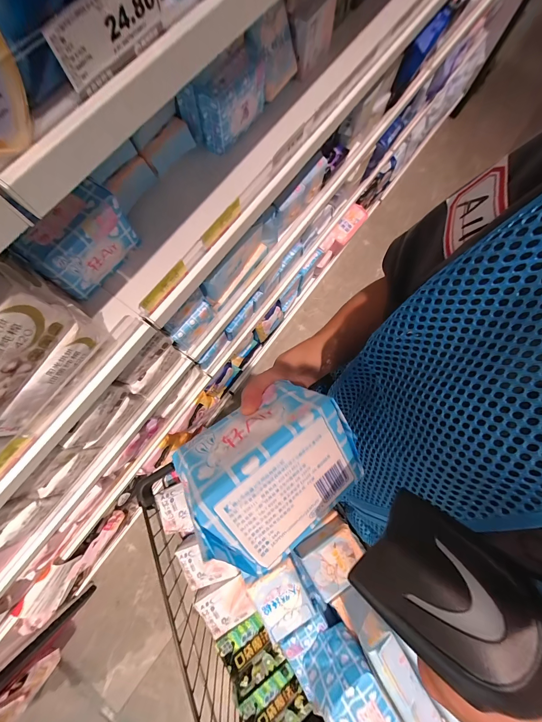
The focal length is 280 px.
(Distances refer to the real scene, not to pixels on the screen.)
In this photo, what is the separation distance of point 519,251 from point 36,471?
0.66 m

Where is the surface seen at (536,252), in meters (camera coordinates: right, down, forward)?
(0.147, -0.060, 0.153)

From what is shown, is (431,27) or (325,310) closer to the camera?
(431,27)

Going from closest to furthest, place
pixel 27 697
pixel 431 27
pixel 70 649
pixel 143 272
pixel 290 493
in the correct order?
pixel 290 493, pixel 143 272, pixel 431 27, pixel 27 697, pixel 70 649

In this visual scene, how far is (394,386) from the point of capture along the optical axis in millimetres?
255

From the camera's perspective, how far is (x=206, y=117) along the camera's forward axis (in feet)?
1.44

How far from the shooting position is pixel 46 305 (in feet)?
0.92

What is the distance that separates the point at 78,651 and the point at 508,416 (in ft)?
5.83

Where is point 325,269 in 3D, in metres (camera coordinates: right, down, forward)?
(0.253, -0.427, 1.297)

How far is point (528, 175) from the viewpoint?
0.606 feet

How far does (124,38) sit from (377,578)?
387mm

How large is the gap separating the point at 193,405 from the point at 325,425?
797mm

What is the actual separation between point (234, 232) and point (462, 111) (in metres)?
2.27

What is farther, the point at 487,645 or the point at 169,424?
the point at 169,424

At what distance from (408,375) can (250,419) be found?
0.469ft

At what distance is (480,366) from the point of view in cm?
18.3

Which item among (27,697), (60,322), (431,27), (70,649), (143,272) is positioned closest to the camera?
(60,322)

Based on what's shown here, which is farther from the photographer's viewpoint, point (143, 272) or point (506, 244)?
point (143, 272)

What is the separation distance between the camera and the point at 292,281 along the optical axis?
3.534 feet

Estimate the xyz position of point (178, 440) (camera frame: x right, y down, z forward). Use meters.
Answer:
(-0.354, 0.305, 1.065)

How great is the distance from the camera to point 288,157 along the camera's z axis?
1.661ft

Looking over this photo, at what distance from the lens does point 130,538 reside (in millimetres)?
1240

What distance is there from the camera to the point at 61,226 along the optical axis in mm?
354
